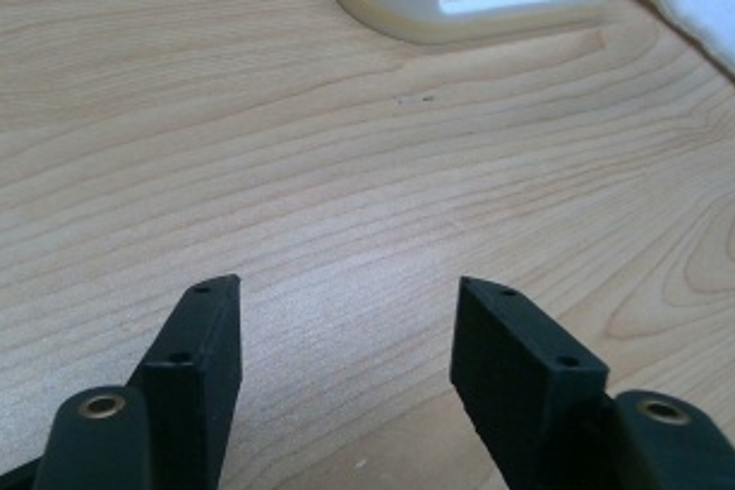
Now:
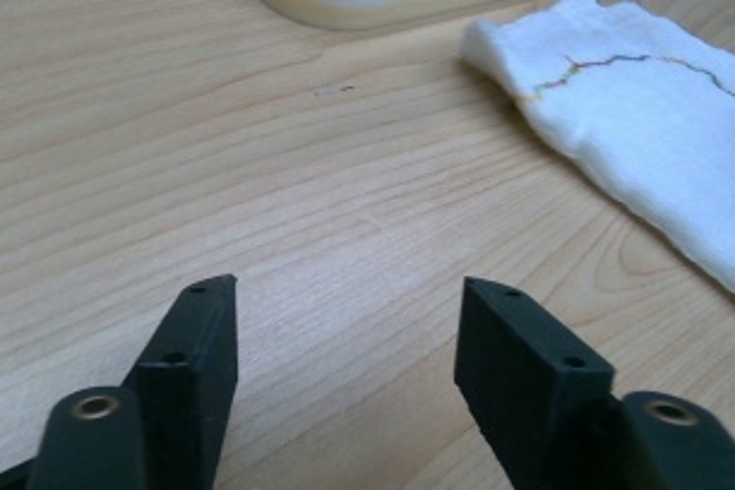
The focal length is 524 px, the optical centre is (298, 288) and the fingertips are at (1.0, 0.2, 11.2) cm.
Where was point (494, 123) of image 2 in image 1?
[564, 141]
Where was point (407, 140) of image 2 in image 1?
[484, 151]
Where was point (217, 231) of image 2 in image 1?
[317, 223]
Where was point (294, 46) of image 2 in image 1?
[378, 55]
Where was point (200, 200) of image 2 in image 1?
[299, 193]
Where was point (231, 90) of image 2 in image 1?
[323, 92]
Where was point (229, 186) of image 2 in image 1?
[325, 182]
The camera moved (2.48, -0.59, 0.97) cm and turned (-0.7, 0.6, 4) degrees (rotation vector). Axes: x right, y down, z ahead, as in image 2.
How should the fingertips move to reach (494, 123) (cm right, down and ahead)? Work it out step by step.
Match in image 1: (564, 141)
Lens distortion: small
Without the rotation = (564, 141) rotated by (0.7, -0.6, -4) degrees = (547, 117)
Disparity in x = 547 - 494 = 53 px
Pixels from centre = 547 - 298 = 249 px
Depth = (focal length * move right - pixels from centre * move ahead) / disparity = (524 * 2.48 - 249 * 0.97) / 53 = (1299.52 - 241.53) / 53 = 1057.99 / 53 = 20.0 cm
Right of the camera ~ 7.6 cm
Down from the camera ~ -6.4 cm
Offset = (right, down, depth) - fingertips = (7.6, -6.4, 20.0) - (1.0, 0.2, 11.2) = (6.6, -6.6, 8.8) cm
Between the fingers? no
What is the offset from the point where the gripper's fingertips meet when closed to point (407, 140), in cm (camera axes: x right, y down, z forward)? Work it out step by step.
Match in image 1: (484, 151)
Lens distortion: small
Without the rotation = (484, 151) rotated by (0.7, -0.6, -4) degrees = (468, 132)
Disparity in x = 468 - 407 = 61 px
Pixels from centre = 468 - 298 = 170 px
Depth = (focal length * move right - pixels from centre * move ahead) / disparity = (524 * 2.48 - 170 * 0.97) / 61 = (1299.52 - 164.9) / 61 = 1134.62 / 61 = 18.6 cm
Right of the camera = (x - centre x) * depth / focal length = (407 - 298) * 18.6 / 524 = 3.9 cm
Down from the camera = (y - centre y) * depth / focal length = (140 - 288) * 18.6 / 524 = -5.3 cm
Offset = (right, down, depth) - fingertips = (3.9, -5.3, 18.6) - (1.0, 0.2, 11.2) = (2.9, -5.5, 7.4) cm
Between the fingers? no
